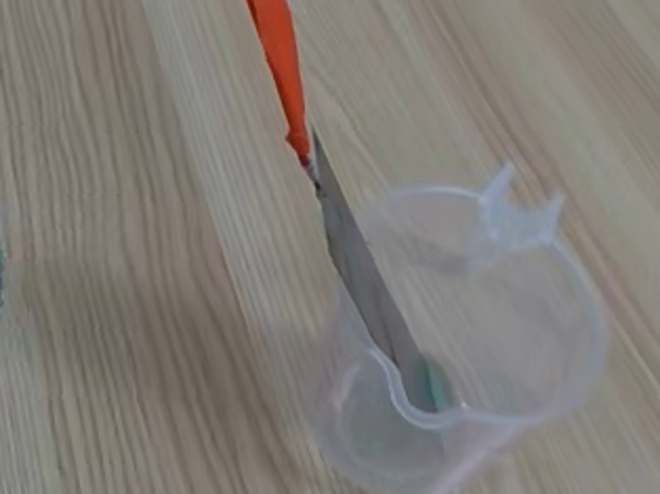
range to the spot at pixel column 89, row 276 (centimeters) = 33.2
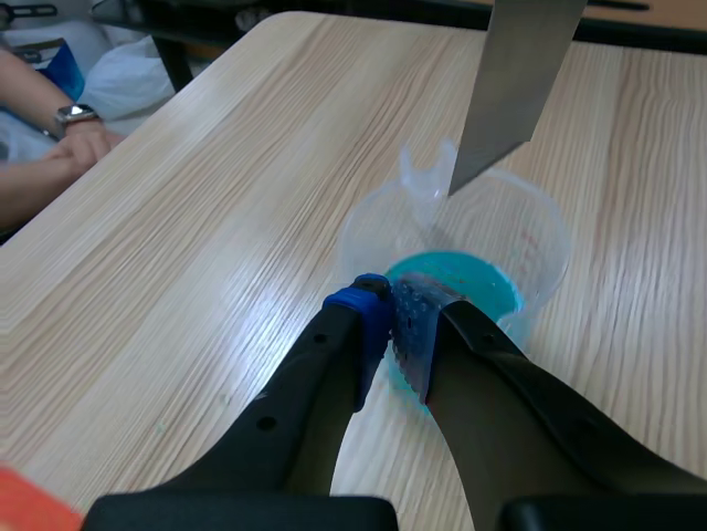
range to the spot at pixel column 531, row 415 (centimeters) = 6.7
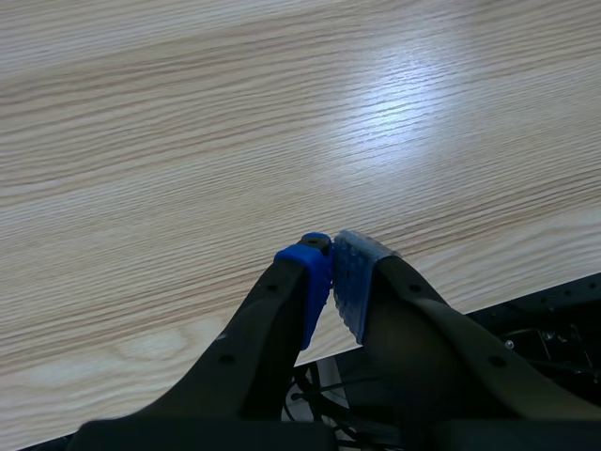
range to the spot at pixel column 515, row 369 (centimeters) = 6.4
